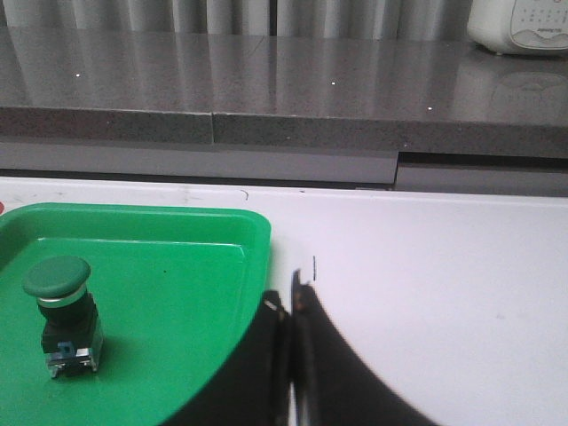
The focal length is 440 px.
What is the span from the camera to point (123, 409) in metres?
0.272

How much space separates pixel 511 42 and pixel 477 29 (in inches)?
3.54

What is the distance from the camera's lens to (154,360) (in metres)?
0.305

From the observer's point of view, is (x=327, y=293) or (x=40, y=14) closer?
(x=327, y=293)

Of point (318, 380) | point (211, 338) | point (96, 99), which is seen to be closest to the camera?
point (318, 380)

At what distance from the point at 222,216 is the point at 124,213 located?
0.095 m

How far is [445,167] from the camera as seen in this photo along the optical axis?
542 mm

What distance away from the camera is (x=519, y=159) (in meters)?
0.534

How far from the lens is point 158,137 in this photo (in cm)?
52.4

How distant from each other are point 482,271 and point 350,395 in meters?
0.385

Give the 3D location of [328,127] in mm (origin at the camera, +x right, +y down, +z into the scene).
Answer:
(56, -88, 511)

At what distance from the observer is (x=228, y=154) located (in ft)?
1.788

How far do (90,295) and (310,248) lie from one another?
0.707ft

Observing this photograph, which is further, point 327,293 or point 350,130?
point 350,130

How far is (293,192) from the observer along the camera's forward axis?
0.543 meters

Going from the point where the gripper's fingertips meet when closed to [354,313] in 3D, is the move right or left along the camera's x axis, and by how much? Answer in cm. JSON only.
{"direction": "right", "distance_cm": 5.6}

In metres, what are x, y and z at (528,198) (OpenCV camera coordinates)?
(0.303, -0.005, 0.540)

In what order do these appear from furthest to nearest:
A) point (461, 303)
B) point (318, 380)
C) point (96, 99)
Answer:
point (96, 99)
point (461, 303)
point (318, 380)

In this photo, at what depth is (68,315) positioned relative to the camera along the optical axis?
26.9 centimetres

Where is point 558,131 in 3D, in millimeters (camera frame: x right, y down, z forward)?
(313, -80, 498)

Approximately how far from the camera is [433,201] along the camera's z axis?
0.528m

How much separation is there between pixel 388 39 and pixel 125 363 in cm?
95.9

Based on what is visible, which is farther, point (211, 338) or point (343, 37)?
point (343, 37)

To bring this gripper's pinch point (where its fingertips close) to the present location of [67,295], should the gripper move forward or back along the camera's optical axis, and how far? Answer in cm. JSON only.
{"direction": "forward", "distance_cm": 14.7}

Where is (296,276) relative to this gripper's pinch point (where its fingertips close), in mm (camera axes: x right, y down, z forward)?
(11, 35, 280)

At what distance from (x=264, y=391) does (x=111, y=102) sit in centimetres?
53.4

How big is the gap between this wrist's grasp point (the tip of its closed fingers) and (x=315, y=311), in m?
0.021
